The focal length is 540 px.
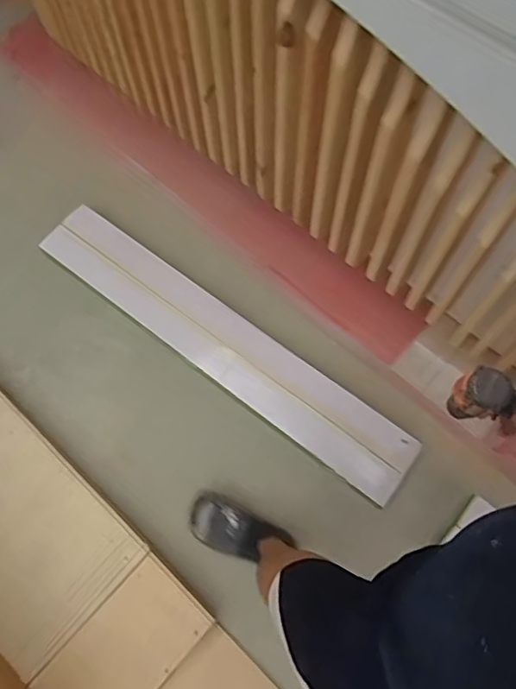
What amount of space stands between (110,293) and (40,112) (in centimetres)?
66.2

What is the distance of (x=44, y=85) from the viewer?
1698 mm

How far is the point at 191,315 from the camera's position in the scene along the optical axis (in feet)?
4.883

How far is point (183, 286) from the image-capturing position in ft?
4.986

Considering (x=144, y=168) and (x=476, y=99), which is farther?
(x=144, y=168)

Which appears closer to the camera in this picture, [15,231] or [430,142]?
[430,142]

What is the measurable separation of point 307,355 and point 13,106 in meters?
1.197

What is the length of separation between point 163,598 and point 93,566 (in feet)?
0.578

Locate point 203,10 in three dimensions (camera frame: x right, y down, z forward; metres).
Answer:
(-0.109, -0.662, 1.074)

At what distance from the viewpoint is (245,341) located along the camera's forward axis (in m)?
1.454

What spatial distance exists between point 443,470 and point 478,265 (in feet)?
1.802

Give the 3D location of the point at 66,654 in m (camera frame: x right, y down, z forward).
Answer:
(-0.414, 0.671, 1.173)

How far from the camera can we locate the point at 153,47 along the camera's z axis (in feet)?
4.205

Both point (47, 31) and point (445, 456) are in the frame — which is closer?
point (445, 456)

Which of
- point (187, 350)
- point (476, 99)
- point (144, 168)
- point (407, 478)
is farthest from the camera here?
point (144, 168)

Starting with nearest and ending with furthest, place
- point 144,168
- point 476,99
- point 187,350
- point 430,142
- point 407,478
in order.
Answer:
1. point 476,99
2. point 430,142
3. point 407,478
4. point 187,350
5. point 144,168

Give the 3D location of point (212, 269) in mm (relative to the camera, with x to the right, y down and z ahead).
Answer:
(-132, -217, 1574)

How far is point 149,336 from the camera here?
1.483 meters

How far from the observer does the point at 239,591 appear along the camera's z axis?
1267 mm

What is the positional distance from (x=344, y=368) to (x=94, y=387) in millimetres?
669

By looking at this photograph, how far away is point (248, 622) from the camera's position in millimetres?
1247

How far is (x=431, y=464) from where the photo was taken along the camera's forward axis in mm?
1342

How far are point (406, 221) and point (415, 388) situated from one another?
0.456 metres
